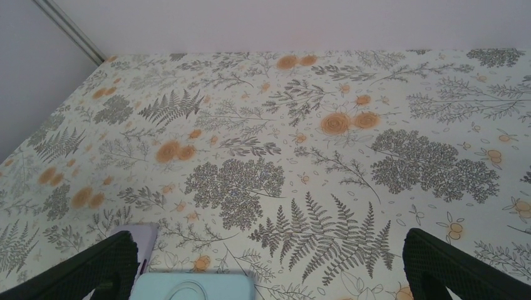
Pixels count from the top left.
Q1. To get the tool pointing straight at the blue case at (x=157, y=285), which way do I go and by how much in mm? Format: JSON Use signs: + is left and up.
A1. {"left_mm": 133, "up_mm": -202}

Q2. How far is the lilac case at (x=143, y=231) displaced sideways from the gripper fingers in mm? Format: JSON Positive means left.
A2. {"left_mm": 176}

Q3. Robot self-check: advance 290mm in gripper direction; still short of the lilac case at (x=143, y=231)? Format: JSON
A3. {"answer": false}

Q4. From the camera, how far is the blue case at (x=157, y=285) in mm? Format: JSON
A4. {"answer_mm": 311}

